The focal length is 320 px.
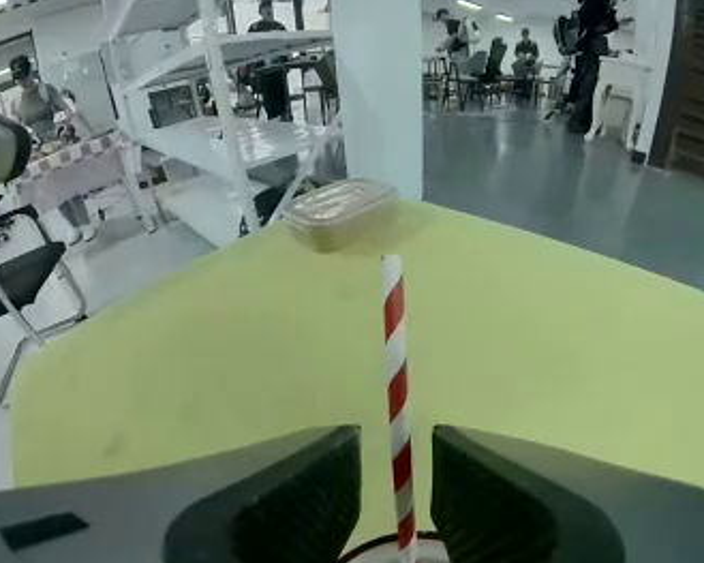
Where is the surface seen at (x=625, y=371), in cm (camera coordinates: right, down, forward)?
(24.5, 8.5, 22.8)

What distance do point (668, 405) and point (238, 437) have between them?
14.28 inches

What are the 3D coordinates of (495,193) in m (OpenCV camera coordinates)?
(0.779, -0.483, 1.623)

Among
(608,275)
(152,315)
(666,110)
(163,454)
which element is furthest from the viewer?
(666,110)

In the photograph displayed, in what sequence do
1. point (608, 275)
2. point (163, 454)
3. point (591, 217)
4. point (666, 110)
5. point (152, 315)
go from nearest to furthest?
point (163, 454) → point (608, 275) → point (152, 315) → point (591, 217) → point (666, 110)

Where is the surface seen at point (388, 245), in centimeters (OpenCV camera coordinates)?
(5.0, -5.0, 44.1)

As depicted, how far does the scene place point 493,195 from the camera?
5.251ft

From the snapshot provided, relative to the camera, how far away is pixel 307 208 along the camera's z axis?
0.470 meters

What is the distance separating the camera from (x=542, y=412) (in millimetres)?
221

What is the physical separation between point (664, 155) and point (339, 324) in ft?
9.323

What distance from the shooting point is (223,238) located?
1701mm

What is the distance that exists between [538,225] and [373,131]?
835mm

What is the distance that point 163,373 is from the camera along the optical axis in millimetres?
309

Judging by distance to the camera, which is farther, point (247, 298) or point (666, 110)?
point (666, 110)

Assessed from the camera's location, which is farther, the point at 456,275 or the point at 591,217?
the point at 591,217

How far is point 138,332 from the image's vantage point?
14.32 inches

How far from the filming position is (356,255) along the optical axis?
43.2 centimetres

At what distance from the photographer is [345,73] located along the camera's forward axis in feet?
3.619

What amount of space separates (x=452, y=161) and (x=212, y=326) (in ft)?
7.051

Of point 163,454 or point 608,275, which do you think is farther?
point 608,275

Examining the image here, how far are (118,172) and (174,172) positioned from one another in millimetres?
612

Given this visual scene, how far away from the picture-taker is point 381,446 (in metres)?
0.225

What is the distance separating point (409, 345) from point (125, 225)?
3.138 meters
